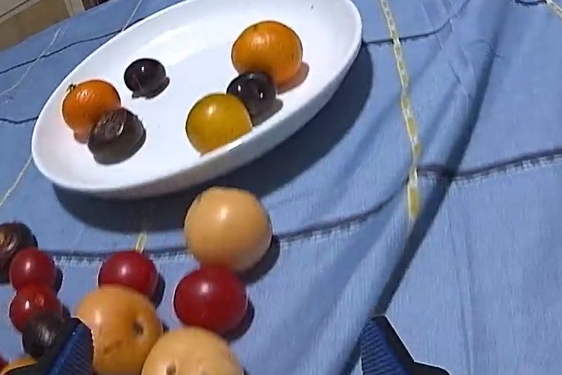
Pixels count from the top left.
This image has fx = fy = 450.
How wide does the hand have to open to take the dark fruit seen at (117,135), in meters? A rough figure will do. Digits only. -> 0.04
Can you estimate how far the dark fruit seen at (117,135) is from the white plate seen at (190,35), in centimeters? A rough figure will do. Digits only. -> 16
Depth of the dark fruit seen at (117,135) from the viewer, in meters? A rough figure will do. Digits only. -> 0.30
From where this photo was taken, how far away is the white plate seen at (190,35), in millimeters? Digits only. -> 401
